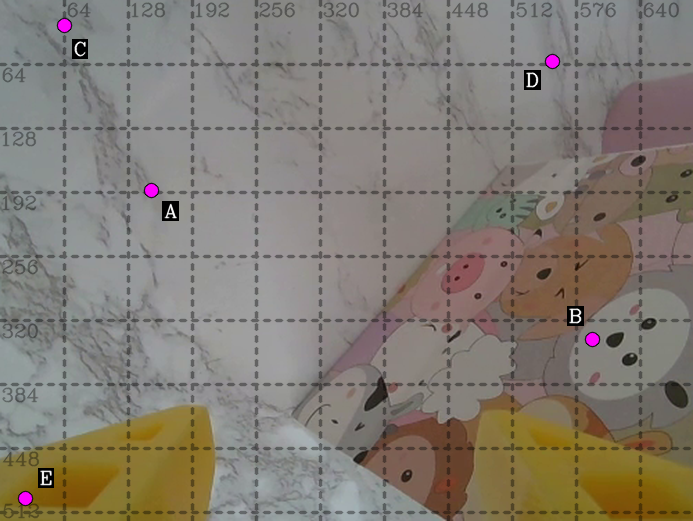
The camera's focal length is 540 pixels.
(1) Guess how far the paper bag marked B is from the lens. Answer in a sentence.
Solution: Relative to the camera, the paper bag marked B sits at a depth of 0.204 m.
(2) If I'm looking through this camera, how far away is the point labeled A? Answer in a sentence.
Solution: The camera's distance to the point labeled A comes out to 0.233 m.
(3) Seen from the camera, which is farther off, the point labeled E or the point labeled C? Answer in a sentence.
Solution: In this photo, of the point labeled E and the point labeled C, the more distant one is the point labeled C.
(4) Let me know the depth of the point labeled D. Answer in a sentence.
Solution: The picture puts the point labeled D at a depth of 0.368 m.
